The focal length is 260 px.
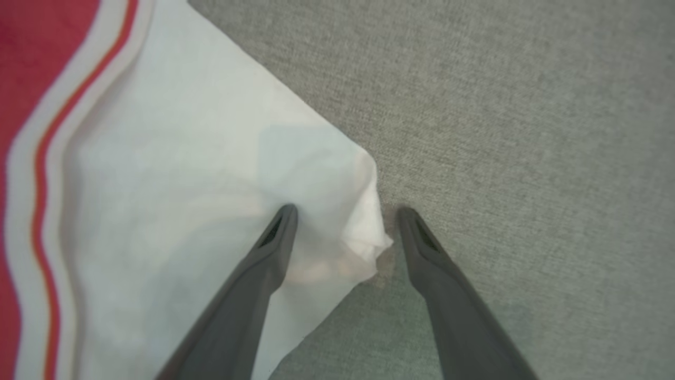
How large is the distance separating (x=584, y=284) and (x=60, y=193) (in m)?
0.207

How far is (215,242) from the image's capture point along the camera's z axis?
0.302ft

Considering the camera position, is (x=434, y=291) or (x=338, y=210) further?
(x=338, y=210)

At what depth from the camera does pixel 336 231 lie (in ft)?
0.308

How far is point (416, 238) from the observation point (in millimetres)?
84

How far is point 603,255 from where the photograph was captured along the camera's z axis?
0.104m

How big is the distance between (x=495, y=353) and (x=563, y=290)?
80 millimetres

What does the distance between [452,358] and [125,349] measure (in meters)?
0.117

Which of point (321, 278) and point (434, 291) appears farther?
point (321, 278)

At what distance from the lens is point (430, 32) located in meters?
0.091

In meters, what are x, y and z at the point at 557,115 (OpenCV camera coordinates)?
(0.085, -0.028, 0.097)

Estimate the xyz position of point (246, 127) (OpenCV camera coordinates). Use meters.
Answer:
(-0.031, -0.021, 0.088)

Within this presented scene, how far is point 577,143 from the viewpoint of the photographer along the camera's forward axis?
0.322 ft

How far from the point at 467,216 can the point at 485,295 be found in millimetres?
34

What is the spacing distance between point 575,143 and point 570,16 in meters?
0.049

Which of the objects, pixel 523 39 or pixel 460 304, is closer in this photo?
pixel 460 304

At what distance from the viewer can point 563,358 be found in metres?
0.108

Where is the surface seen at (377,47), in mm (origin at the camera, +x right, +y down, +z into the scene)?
(15, -49, 90)

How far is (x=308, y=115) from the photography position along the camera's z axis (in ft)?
0.290

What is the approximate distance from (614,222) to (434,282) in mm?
94

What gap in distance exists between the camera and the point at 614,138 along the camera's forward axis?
99 mm
